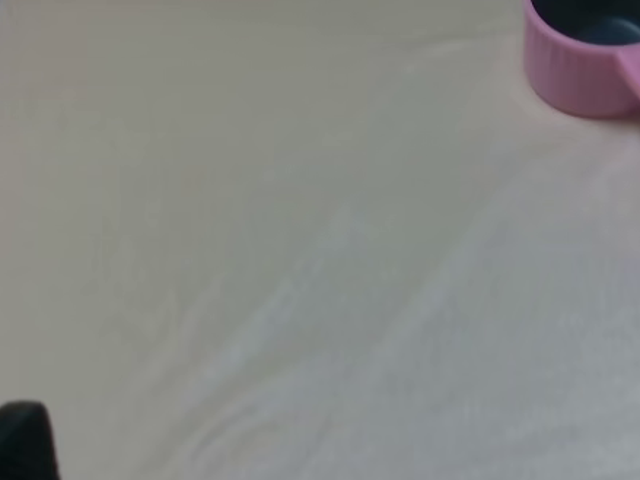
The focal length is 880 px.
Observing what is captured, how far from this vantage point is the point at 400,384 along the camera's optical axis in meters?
0.407

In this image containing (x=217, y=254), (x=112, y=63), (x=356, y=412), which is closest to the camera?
(x=356, y=412)

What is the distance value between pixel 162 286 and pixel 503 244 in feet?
0.570

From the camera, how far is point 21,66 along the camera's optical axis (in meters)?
0.555

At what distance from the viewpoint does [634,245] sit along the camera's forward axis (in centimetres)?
43.1

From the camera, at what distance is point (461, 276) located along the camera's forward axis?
0.434 meters

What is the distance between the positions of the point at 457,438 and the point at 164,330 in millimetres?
152

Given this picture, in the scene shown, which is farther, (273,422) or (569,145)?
(569,145)

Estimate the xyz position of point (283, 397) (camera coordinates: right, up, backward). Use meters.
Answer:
(-0.017, -0.073, -0.411)

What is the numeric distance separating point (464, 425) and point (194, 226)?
177 mm

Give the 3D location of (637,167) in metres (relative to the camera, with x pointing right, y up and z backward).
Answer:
(0.167, 0.038, -0.457)

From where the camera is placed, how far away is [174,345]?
17.08 inches

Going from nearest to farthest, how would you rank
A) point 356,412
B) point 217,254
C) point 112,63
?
point 356,412 → point 217,254 → point 112,63

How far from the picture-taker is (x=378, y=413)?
40.0cm

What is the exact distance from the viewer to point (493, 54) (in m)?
0.514

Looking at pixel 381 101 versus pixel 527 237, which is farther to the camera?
pixel 381 101

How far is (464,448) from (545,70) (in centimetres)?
20.8

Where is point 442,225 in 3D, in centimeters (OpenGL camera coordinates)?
(6.3, 0.8, -45.3)

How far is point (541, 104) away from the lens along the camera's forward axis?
0.489 metres

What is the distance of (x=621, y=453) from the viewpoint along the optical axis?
376 mm

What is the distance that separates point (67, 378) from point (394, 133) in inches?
8.35

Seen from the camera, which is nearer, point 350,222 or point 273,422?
point 273,422

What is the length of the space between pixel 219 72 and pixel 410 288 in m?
0.190
